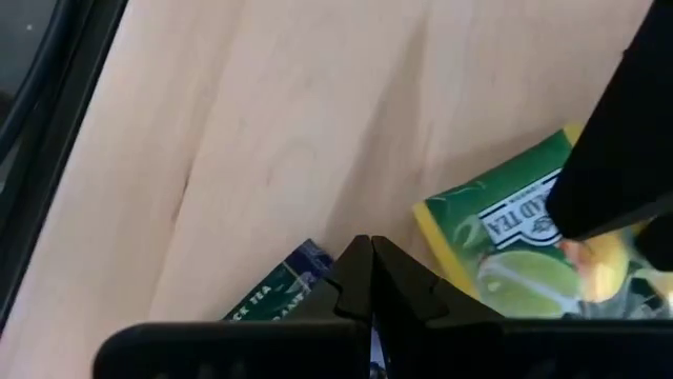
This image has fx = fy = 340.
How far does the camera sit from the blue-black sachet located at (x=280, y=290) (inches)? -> Depth: 4.2 inches.
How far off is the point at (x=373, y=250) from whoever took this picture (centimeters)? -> 9.2 centimeters.
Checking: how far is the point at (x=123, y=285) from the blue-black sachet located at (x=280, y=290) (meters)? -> It's about 0.056 meters.
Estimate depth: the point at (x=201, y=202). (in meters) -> The camera is 0.119 meters from the point at (x=201, y=202).
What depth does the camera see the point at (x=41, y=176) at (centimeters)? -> Looks like 12.5 centimeters.
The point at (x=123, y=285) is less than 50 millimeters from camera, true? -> No
